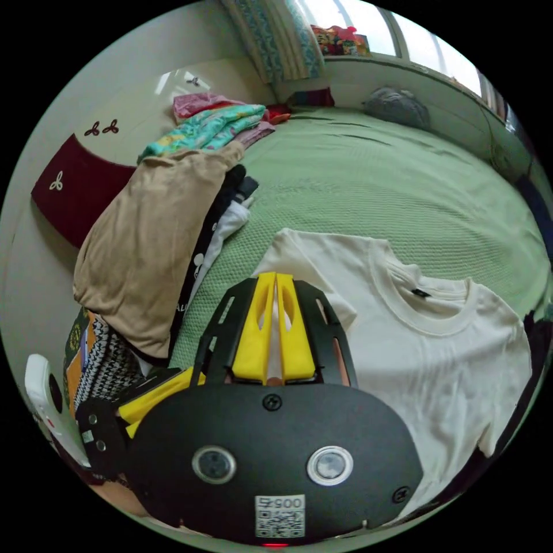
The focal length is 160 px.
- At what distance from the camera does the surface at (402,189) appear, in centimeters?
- About 24.5 cm
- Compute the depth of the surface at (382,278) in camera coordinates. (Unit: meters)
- About 0.183 m
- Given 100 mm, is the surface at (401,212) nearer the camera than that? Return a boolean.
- False
